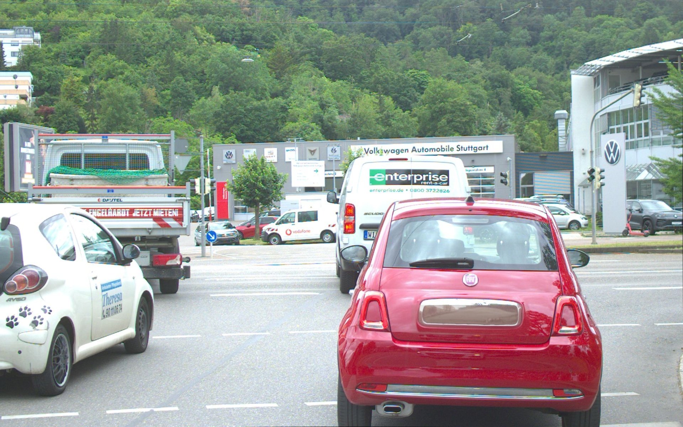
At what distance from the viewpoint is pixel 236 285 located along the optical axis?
62.6 feet

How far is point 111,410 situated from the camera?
8673 millimetres

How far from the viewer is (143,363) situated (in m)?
11.0

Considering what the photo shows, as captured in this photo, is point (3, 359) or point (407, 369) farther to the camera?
point (3, 359)

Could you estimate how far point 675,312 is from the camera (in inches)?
603

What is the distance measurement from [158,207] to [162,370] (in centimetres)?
554

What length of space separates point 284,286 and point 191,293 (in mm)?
1721

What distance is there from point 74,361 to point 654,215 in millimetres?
48595

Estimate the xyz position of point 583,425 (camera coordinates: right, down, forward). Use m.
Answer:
(1.36, 1.20, 6.79)

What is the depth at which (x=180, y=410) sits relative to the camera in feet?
28.3

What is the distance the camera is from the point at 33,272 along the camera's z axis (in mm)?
8762

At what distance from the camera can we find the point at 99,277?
9942mm

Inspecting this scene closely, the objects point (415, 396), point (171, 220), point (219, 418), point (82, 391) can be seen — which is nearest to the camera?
point (415, 396)

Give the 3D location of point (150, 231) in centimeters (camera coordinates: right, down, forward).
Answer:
(-247, 29, 1592)

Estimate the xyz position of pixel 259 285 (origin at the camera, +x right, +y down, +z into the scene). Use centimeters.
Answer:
(-123, 118, 1891)

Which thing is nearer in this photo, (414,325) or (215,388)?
(414,325)

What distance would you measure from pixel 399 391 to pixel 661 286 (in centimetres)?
1309

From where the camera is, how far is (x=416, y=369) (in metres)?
6.87

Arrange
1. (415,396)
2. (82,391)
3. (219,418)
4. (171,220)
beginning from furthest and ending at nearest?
(171,220) → (82,391) → (219,418) → (415,396)

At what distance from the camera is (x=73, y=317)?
9.25 meters

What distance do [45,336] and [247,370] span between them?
2.45 metres

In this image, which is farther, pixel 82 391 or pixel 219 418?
pixel 82 391

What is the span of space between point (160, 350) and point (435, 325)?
5.47 metres
